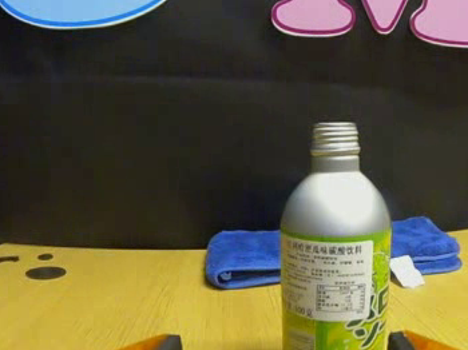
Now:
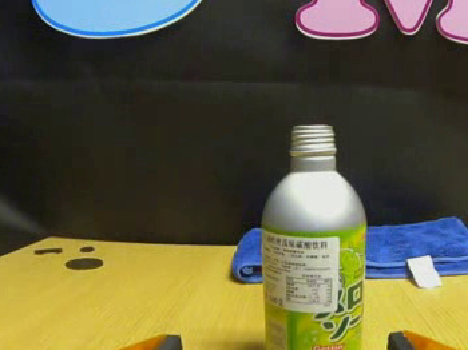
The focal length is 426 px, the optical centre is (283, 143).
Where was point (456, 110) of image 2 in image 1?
[426, 110]
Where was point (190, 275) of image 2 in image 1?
[162, 282]
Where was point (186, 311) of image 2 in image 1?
[168, 320]
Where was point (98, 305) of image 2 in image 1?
[70, 315]
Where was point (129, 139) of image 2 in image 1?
[90, 138]
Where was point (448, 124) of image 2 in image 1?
[418, 124]
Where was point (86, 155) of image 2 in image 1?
[44, 155]
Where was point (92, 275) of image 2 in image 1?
[57, 285]
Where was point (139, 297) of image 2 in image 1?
[113, 306]
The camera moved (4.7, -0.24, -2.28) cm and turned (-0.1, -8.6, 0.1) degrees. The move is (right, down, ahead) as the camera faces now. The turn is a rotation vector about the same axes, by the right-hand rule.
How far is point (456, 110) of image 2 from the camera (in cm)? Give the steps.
In image 1: (426, 110)
Lens distortion: too large to triangulate
Estimated depth ≈ 60.4 cm
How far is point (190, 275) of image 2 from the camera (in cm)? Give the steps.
In image 1: (162, 282)
Lens distortion: too large to triangulate
Estimated depth ≈ 50.3 cm
